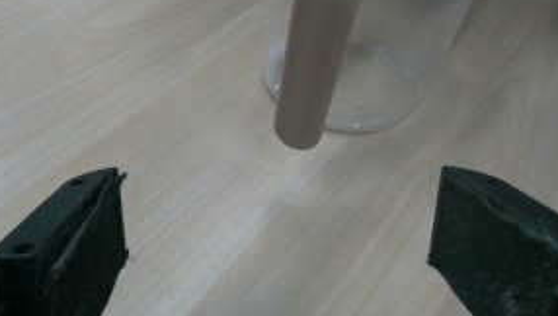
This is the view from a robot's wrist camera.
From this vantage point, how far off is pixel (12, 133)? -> About 17.3 centimetres
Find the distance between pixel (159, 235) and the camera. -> About 15.1 centimetres
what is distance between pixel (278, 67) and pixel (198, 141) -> About 4.8 centimetres
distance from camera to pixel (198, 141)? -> About 18.1 centimetres
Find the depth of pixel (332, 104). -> About 17.7 centimetres
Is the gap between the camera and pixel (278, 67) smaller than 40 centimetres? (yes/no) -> Yes
